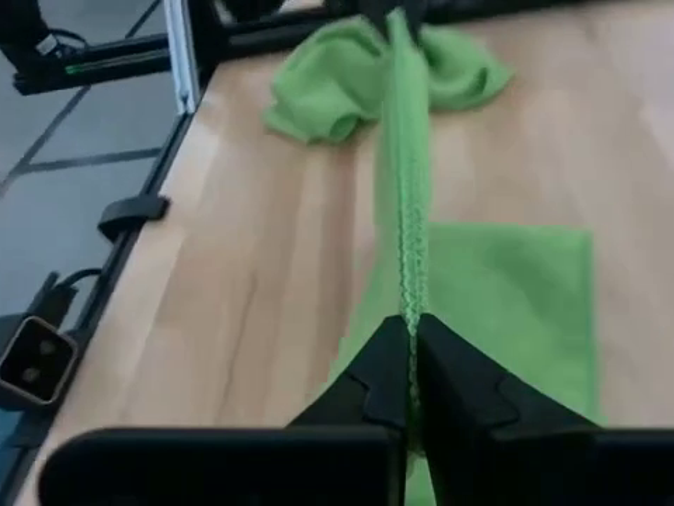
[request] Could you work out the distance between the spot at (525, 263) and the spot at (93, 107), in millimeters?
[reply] 2571
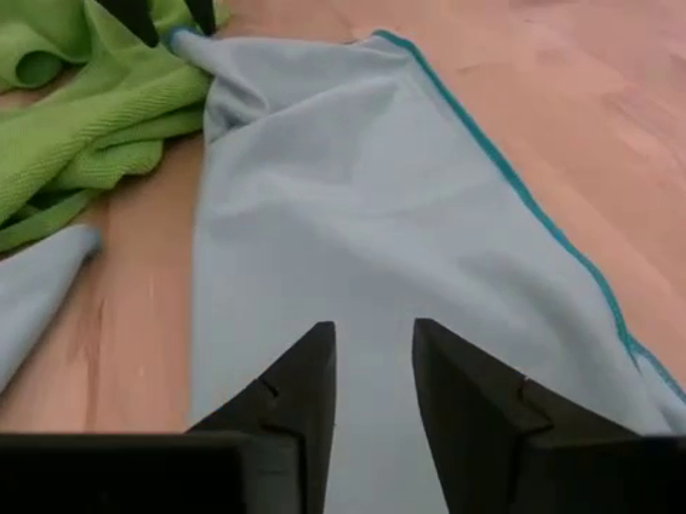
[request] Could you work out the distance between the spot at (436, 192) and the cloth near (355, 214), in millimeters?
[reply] 44
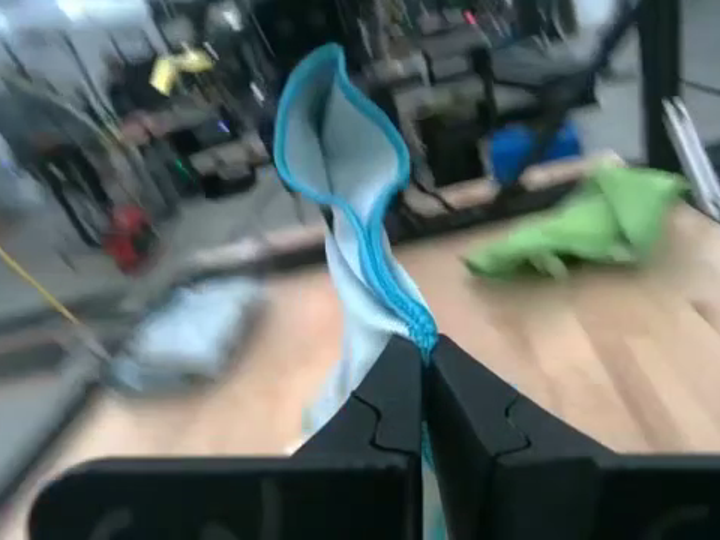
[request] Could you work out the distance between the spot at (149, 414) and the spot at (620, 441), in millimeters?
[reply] 460
